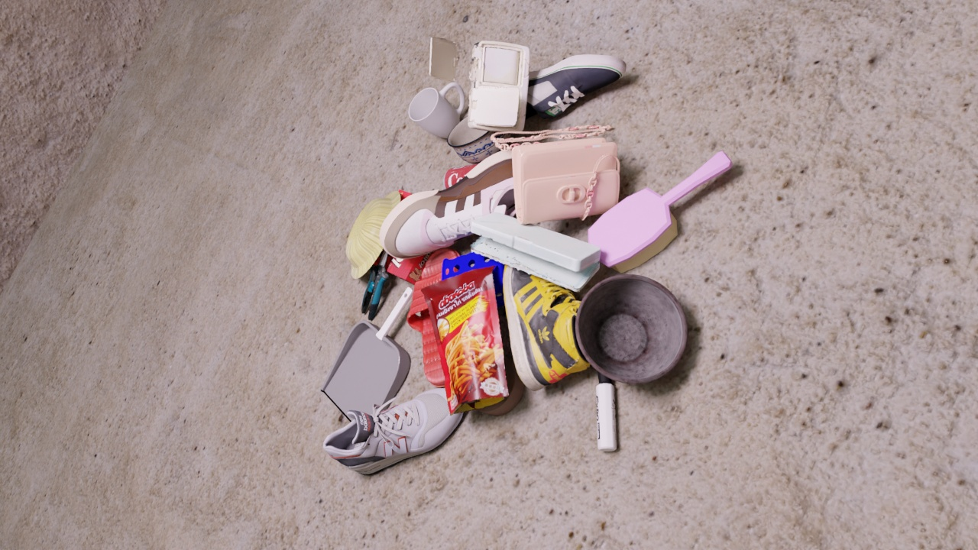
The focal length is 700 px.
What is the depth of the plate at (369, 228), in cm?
132.4
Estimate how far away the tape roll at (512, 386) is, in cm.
107.5
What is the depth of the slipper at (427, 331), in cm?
118.0
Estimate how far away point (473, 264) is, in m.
1.085
